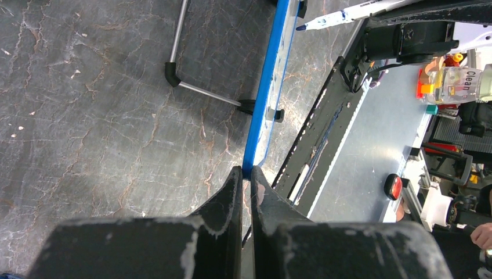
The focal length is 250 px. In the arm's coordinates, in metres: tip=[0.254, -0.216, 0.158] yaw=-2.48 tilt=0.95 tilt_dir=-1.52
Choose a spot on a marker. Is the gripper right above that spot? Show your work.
Marker: at (359, 11)
Spot straight below the gripper: (158, 142)
Gap right in the image ≈ 0.083 m
Gap up in the image ≈ 0.102 m
Image right, in the arm's axes = (cos(yaw), sin(yaw)) = (cos(-2.48), sin(-2.48)) = (-0.789, -0.614)
Image up, in the arm's axes = (-sin(yaw), cos(yaw)) = (0.614, -0.789)
Move = gap right × image right + gap up × image up = 0.083 × (-0.789, -0.614) + 0.102 × (0.614, -0.789) = (-0.003, -0.131) m
Goal = tip + move = (0.254, -0.216) + (-0.003, -0.131) = (0.251, -0.347) m
Length of the move = √((-0.003)² + (-0.131)²) = 0.131 m
Lined up (within 0.02 m)? 0.131 ≥ 0.02, so no
